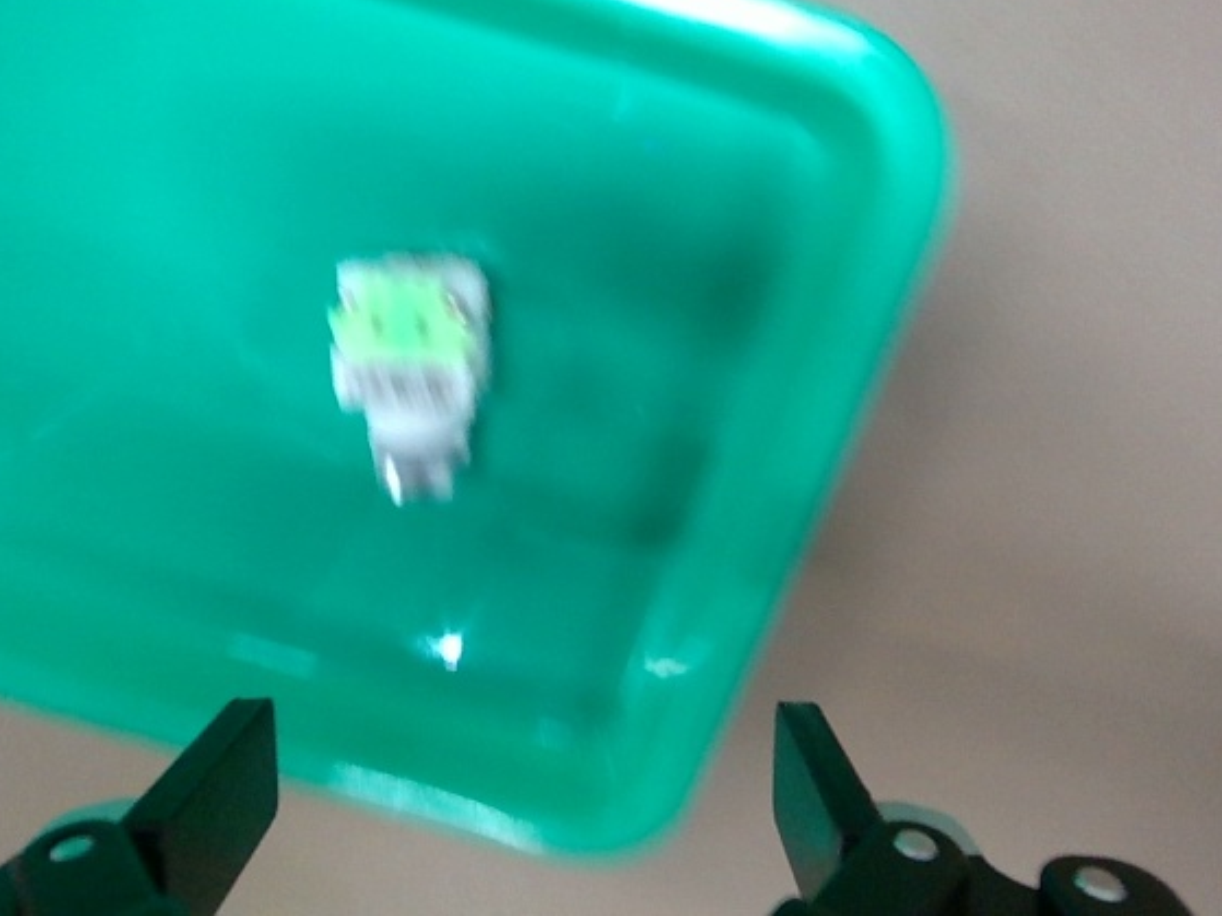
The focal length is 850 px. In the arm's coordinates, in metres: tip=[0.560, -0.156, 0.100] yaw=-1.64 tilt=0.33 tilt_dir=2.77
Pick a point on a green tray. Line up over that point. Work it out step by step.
Green tray: pixel (173, 90)
Going straight down, the gripper lands at: (583, 457)
Offset right in the image ≈ -0.112 m
Offset up in the image ≈ 0.112 m
Image right, in the arm's axes = (cos(yaw), sin(yaw)) = (cos(-1.64), sin(-1.64)) = (-0.069, -0.998)
Image up, in the arm's axes = (-sin(yaw), cos(yaw)) = (0.998, -0.069)
Move = offset right × image right + offset up × image up = -0.112 × (-0.069, -0.998) + 0.112 × (0.998, -0.069) = (0.120, 0.104) m
New position = tip + move = (0.560, -0.156) + (0.120, 0.104) = (0.680, -0.052) m
Length of the move = √(0.120² + 0.104²) = 0.159 m
Lined up before moving (within 0.02 m)? 0.159 ≥ 0.02, so no
